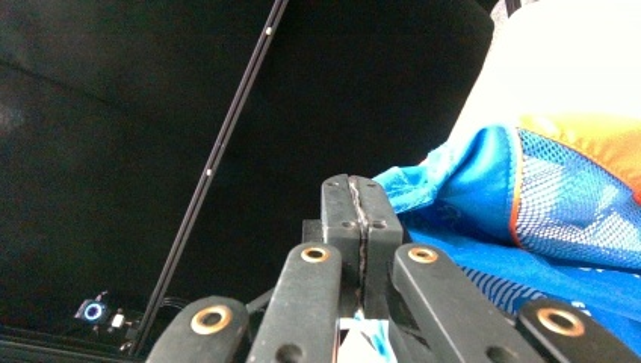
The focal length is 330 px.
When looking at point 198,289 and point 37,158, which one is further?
point 198,289

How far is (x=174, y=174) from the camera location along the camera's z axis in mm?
1105

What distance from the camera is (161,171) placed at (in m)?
1.094

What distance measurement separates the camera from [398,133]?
4.092ft

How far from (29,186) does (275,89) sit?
0.829 meters

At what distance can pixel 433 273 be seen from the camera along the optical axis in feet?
0.220

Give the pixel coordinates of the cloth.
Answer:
(560,220)

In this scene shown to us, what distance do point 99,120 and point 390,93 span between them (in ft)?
3.201

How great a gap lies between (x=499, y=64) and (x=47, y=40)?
1.174 meters

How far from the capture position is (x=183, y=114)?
1.066m

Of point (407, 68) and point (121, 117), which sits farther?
point (407, 68)

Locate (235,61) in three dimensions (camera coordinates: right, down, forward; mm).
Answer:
(-272, -392, 1058)

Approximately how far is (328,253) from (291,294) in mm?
15

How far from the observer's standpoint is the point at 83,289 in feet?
3.707

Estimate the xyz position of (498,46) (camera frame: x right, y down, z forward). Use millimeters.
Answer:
(343, -261, 623)

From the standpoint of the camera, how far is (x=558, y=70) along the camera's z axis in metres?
0.480

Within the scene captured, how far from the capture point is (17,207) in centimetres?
101.9
